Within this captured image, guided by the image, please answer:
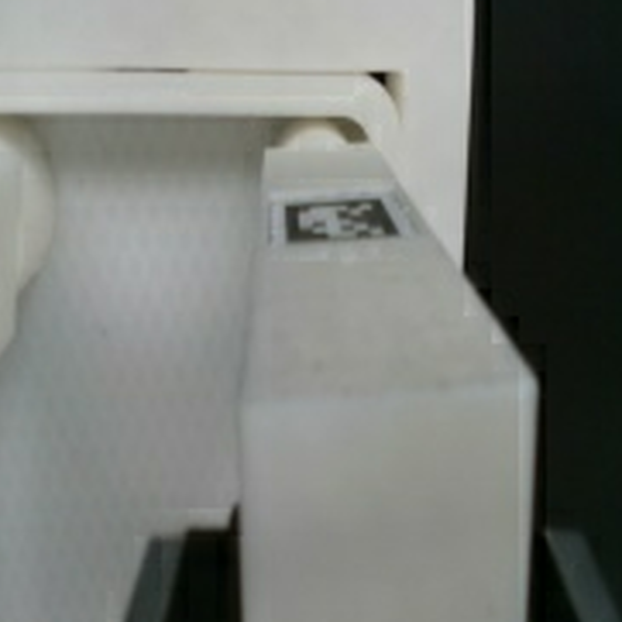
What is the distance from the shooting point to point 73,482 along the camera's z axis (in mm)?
202

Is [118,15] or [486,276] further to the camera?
[486,276]

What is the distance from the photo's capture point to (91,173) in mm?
184

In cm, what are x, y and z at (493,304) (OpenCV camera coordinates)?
(6.9, -0.1, 20.3)

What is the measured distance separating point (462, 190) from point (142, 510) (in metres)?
0.13

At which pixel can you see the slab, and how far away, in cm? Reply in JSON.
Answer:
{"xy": [218, 25], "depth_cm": 15.4}

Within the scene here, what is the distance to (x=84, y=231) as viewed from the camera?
187mm

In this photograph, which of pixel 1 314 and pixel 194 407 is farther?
pixel 194 407

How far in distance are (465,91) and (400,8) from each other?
0.02m

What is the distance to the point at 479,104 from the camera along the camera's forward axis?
0.622ft

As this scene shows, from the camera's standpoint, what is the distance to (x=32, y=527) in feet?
0.67

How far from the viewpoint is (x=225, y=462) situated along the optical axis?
0.20 m

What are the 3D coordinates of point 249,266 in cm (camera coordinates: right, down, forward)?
(-2.2, -0.9, 19.2)

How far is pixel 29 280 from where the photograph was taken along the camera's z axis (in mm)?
175

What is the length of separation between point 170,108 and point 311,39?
1.67 inches

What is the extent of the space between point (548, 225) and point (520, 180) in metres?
0.01

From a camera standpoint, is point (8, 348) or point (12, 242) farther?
point (8, 348)

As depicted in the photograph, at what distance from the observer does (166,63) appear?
0.513 ft
